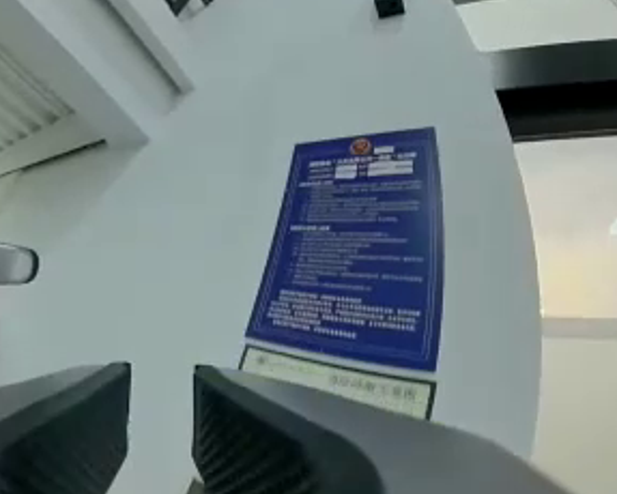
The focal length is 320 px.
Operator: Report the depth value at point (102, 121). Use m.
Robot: It's 0.978 m away.
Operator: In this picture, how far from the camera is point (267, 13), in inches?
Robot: About 48.2 in from the camera.
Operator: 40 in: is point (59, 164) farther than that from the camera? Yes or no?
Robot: Yes
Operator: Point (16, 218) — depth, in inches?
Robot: Point (16, 218) sits about 46.3 in away.
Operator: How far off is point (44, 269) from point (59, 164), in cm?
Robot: Looks like 75.6 cm.
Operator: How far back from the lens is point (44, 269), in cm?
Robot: Close to 87.3 cm.
